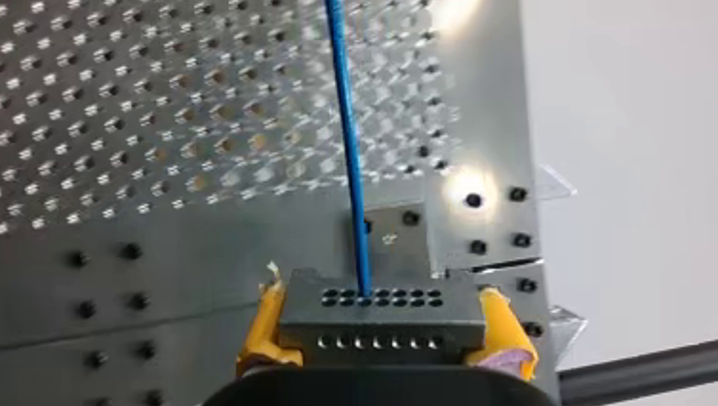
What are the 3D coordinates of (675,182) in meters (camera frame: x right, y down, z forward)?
(0.227, -0.015, 0.408)

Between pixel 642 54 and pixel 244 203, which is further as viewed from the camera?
pixel 642 54

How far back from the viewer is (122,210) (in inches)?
13.52

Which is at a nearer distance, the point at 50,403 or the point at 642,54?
the point at 50,403

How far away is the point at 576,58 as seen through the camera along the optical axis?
39.0 cm

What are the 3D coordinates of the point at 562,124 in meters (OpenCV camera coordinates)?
(0.140, -0.054, 0.394)

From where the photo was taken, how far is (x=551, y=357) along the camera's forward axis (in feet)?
1.225

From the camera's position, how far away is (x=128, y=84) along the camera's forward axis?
1.120 ft

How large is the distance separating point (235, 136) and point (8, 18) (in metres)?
0.140

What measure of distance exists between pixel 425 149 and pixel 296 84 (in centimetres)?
8.9

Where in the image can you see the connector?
(381,313)

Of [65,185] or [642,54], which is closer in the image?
[65,185]

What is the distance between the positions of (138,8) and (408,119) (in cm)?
17.0

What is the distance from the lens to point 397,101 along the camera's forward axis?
35.8 centimetres

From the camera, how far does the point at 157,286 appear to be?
0.347 m

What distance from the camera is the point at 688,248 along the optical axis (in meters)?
0.418

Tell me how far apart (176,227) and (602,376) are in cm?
31.8

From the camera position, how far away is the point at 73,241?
1.120 ft
